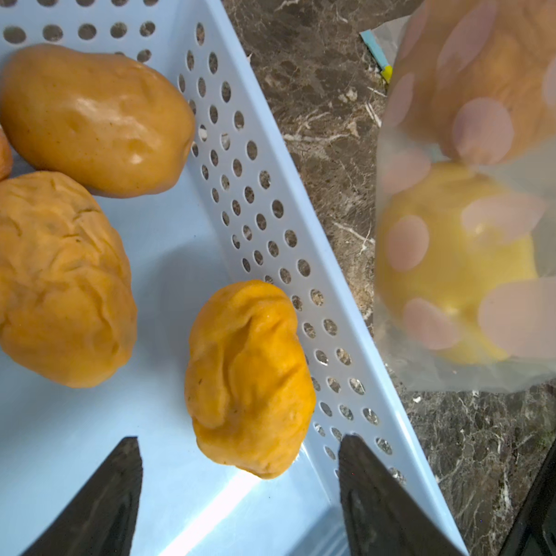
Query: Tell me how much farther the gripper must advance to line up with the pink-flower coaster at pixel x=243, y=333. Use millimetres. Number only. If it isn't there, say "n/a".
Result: n/a
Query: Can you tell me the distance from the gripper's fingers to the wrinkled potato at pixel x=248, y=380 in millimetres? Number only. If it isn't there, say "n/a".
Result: 41
